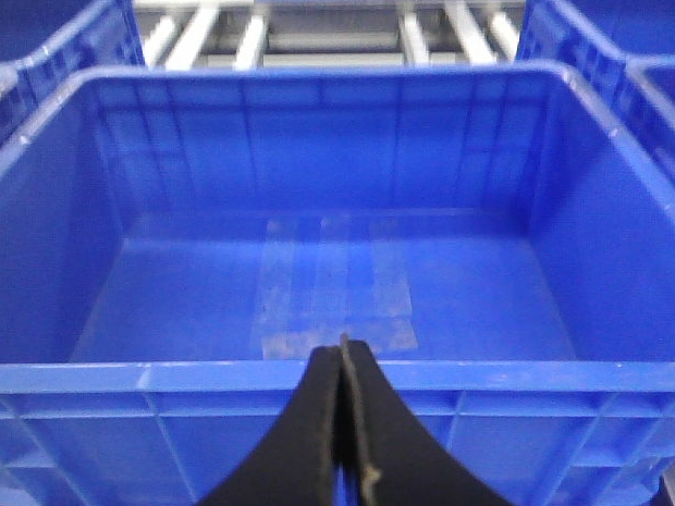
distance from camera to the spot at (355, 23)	109.8 centimetres.
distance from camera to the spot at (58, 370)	23.1 centimetres.
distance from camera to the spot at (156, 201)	55.0 centimetres.
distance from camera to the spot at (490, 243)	52.9 centimetres.
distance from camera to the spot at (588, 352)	40.4 centimetres.
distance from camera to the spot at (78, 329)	44.0 centimetres.
